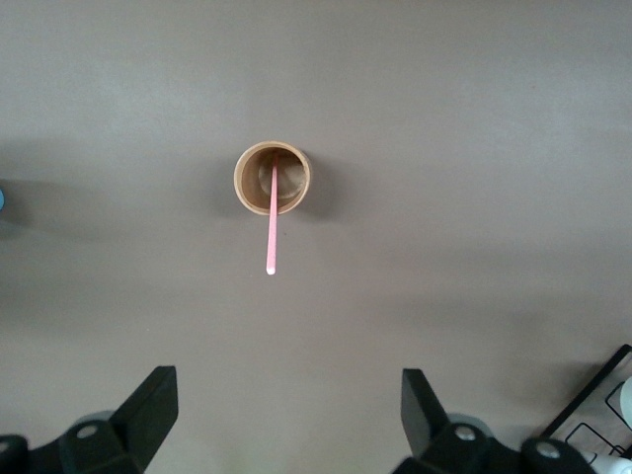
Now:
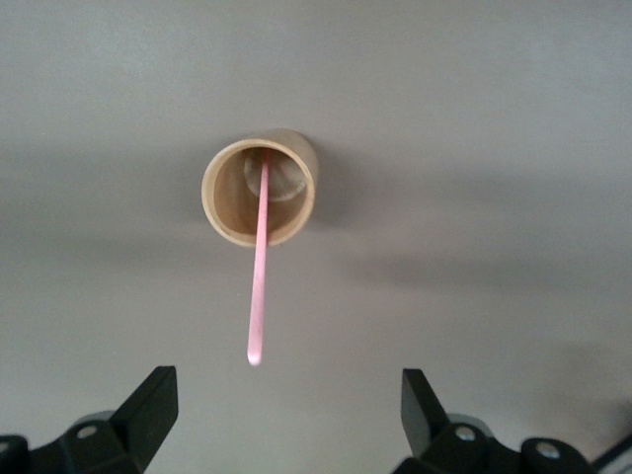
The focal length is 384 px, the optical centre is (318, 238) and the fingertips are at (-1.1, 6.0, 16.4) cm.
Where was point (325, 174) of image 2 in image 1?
[319, 178]
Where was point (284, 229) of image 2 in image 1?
[290, 204]
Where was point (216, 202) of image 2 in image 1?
[243, 187]
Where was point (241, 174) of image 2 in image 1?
[256, 177]
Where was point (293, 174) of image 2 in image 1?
[295, 177]
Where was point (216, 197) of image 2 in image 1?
[243, 183]
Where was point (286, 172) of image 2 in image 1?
[290, 176]
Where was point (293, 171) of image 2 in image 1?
[295, 175]
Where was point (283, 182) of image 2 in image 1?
[287, 183]
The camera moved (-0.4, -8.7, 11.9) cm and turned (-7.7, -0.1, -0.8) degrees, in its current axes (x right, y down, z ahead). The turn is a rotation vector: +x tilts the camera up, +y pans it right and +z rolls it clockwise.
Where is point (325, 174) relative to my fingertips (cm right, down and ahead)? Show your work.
In image 1: (319, 178)
Lens distortion: small
Without the rotation = (319, 178) rotated by (7.7, 0.1, 0.8) degrees = (321, 124)
Parallax in y = 124 - 174 = -50 px
Pixels from centre = 124 - 238 = -114 px
Depth = (focal length * move down - pixels from centre * move ahead) / parallax = (384 * (-8.7) - (-114) * 11.9) / (-50) = (-3340.8 - (-1356.6)) / (-50) = -1984.2 / (-50) = 39.7 cm
Right of the camera = (x - centre x) * depth / focal length = (325 - 318) * 39.7 / 384 = 0.7 cm
Down from the camera = (y - centre y) * depth / focal length = (174 - 238) * 39.7 / 384 = -6.6 cm
Offset = (right, down, depth) - fingertips = (0.7, -6.6, 39.7) - (-1.1, 6.0, 16.4) = (1.8, -12.6, 23.3) cm
Would the fingertips close on that exact spot? no
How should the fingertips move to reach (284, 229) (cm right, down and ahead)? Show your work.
In image 1: (290, 204)
Lens distortion: small
Without the rotation = (290, 204) rotated by (7.7, 0.1, 0.8) degrees = (291, 151)
Parallax in y = 151 - 229 = -78 px
Pixels from centre = 151 - 238 = -87 px
Depth = (focal length * move down - pixels from centre * move ahead) / parallax = (384 * (-8.7) - (-87) * 11.9) / (-78) = (-3340.8 - (-1035.3)) / (-78) = -2305.5 / (-78) = 29.6 cm
Right of the camera = (x - centre x) * depth / focal length = (284 - 318) * 29.6 / 384 = -2.6 cm
Down from the camera = (y - centre y) * depth / focal length = (229 - 238) * 29.6 / 384 = -0.7 cm
Offset = (right, down, depth) - fingertips = (-2.6, -0.7, 29.6) - (-1.1, 6.0, 16.4) = (-1.5, -6.7, 13.2) cm
Would the fingertips close on that exact spot? no
